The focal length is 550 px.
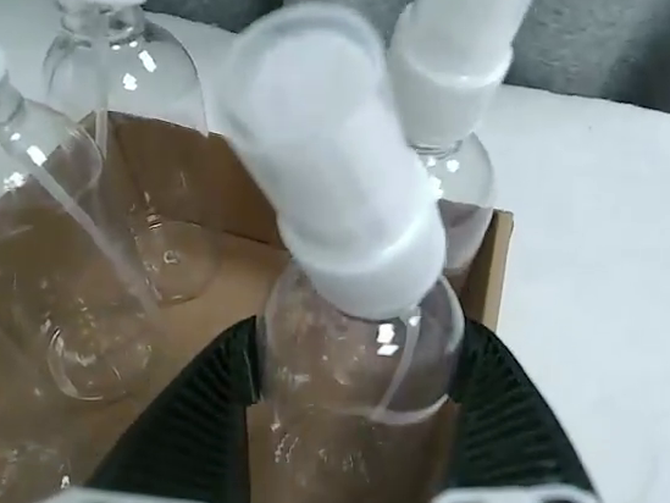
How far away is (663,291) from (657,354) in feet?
0.116

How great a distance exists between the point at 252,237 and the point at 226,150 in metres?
0.045

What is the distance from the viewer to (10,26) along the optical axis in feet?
1.109

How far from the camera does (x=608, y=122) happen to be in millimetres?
315

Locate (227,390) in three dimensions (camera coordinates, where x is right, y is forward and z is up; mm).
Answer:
(-21, 109, -27)

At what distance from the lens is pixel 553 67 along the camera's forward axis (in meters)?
0.309

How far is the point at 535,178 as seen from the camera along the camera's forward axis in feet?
0.911

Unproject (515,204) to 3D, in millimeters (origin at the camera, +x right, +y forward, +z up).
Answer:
(88, 264, 23)

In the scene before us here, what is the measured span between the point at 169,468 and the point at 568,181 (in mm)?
250

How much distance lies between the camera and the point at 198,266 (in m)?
0.211

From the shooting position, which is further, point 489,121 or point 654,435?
point 489,121

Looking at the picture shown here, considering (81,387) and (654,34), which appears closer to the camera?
(81,387)

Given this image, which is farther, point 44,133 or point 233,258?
point 233,258

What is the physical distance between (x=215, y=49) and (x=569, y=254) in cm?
23.4

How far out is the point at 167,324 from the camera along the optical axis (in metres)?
0.204

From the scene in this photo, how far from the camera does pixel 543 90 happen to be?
1.077 feet

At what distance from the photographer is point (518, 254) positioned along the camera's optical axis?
244 millimetres

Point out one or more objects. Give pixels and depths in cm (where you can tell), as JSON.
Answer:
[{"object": "spray-topped bottle", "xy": [360, 329]}, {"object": "cardboard box", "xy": [491, 274], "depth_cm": 16.5}]
